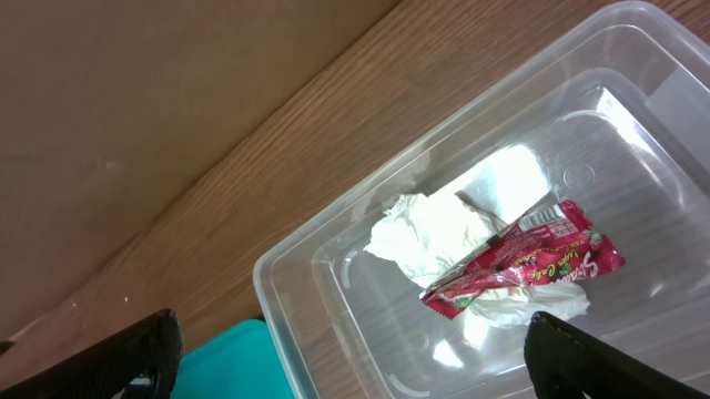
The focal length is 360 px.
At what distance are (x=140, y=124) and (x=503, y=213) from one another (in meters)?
0.359

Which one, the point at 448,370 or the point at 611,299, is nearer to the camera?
the point at 611,299

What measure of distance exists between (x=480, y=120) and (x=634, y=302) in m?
0.174

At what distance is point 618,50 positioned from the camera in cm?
22.4

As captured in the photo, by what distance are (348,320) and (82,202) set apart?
352mm

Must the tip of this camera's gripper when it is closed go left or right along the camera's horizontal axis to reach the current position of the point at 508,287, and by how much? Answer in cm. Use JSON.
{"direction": "right", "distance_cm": 10.9}

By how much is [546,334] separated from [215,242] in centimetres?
45.3

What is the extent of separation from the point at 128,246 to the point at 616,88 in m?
0.658

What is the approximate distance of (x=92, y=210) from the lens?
1.497 feet

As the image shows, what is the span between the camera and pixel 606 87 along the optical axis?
0.272m

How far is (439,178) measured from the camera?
0.324m

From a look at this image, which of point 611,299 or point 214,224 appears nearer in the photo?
point 611,299

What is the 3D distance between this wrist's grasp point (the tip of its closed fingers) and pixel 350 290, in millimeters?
282

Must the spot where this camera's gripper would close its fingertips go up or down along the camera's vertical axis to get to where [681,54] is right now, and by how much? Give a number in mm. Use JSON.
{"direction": "up", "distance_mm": 108}

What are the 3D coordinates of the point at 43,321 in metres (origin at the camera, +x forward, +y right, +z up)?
(0.701, -0.605, -0.244)

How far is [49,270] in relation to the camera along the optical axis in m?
0.549

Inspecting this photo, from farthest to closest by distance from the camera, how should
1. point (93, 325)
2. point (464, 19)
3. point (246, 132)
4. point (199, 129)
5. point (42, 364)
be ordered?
point (42, 364)
point (93, 325)
point (246, 132)
point (199, 129)
point (464, 19)

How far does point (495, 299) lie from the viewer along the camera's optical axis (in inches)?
10.64

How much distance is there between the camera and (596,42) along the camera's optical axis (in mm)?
211

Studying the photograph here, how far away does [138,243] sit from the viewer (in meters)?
0.564

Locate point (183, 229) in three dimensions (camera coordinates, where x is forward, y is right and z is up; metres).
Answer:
(0.512, -0.240, -0.046)

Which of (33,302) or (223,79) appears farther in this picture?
(33,302)

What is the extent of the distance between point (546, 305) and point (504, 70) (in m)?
0.199

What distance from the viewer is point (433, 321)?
0.328 metres

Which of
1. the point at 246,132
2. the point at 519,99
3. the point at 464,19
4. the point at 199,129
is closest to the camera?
the point at 519,99

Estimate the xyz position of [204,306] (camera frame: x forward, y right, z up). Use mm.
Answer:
(479, -197, -145)

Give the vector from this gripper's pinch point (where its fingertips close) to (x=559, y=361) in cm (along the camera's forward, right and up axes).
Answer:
(-1.5, 4.7, -0.2)
